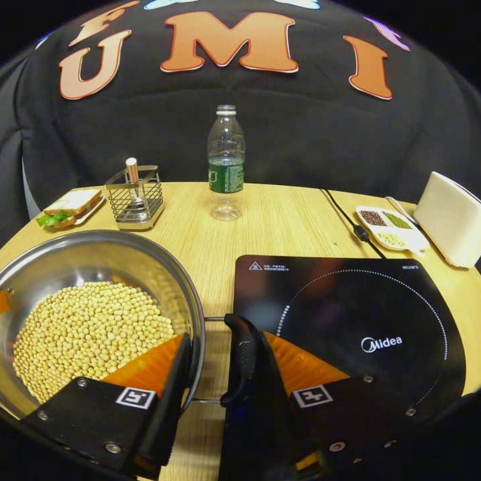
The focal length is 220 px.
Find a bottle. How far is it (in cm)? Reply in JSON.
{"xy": [226, 164], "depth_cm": 32.7}
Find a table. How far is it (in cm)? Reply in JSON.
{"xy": [274, 220], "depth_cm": 40.6}
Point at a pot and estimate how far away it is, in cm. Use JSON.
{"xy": [87, 314], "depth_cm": 19.2}
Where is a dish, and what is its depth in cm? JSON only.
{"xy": [389, 227], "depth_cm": 35.0}
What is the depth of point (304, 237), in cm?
35.7
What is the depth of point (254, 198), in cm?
49.1
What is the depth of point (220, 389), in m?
0.160
